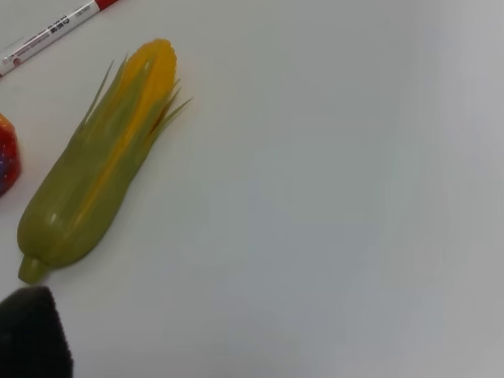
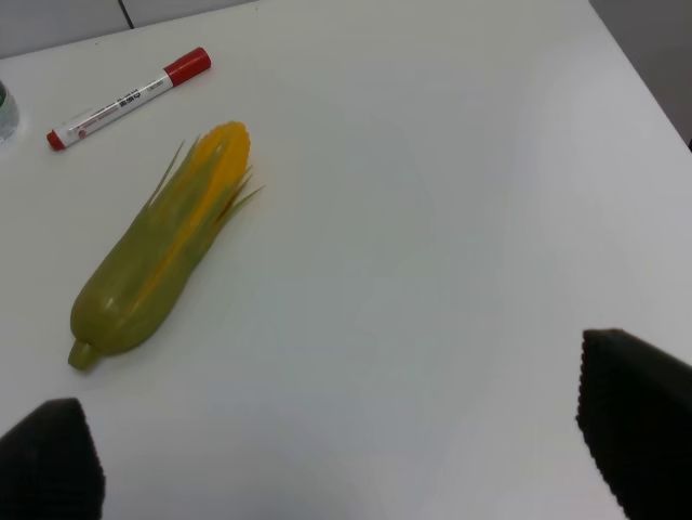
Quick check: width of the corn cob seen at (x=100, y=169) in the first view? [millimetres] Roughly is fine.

Approximately 50 mm

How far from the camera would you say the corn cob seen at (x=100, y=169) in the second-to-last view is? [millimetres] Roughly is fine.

Approximately 427 mm

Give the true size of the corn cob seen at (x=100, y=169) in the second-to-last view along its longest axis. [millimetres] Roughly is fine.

Approximately 203 mm

